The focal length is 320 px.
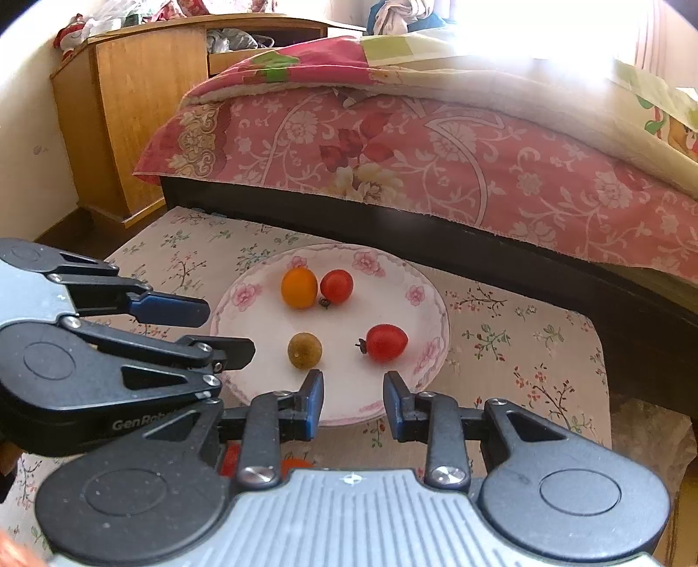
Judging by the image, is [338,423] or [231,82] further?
[231,82]

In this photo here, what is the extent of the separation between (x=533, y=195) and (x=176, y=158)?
44.9 centimetres

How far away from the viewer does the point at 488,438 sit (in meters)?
0.081

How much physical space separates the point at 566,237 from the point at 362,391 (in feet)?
0.750

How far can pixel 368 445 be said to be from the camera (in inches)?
7.98

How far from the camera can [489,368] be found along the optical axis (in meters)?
0.243

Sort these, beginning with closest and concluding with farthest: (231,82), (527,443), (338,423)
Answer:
1. (527,443)
2. (338,423)
3. (231,82)

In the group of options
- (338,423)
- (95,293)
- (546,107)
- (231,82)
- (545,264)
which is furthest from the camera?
(231,82)

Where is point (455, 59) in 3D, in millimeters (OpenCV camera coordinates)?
(99, -232, 236)

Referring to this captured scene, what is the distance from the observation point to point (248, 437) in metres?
0.070

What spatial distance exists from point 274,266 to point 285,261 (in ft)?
0.038

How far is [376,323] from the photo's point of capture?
0.887 feet

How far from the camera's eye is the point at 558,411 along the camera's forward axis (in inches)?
8.17

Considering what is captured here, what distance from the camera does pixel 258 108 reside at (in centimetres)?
33.1

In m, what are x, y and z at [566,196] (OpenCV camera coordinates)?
(0.195, -0.096, 0.237)

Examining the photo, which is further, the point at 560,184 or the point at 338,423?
the point at 560,184

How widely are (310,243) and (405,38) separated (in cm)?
25.9

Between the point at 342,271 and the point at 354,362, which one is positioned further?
the point at 342,271

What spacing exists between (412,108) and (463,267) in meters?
0.168

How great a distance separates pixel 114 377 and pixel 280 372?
6.46 inches

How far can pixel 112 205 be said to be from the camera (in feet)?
2.308

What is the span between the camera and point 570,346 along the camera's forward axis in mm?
249

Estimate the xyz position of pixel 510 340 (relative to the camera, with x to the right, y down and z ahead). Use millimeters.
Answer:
(138, 33, 259)
